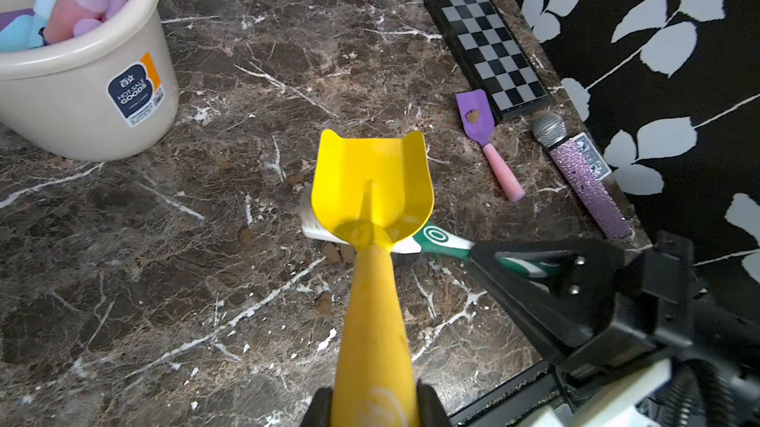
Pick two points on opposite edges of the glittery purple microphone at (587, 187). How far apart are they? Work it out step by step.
Actual size ≈ 24.1 cm
Edge pixels: (541, 117), (621, 237)
Size in the image = sqrt((621 - 541)^2 + (237 - 117)^2) = 144 px
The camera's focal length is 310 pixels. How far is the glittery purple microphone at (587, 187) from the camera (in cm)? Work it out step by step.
Distance = focal length * actual size / size in the image = 310 * 24.1 / 144 = 51.9 cm
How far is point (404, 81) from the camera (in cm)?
54.5
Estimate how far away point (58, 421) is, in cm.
29.3
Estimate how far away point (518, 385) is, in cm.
43.0
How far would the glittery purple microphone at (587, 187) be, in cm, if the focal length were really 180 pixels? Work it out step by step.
Distance = focal length * actual size / size in the image = 180 * 24.1 / 144 = 30.1 cm
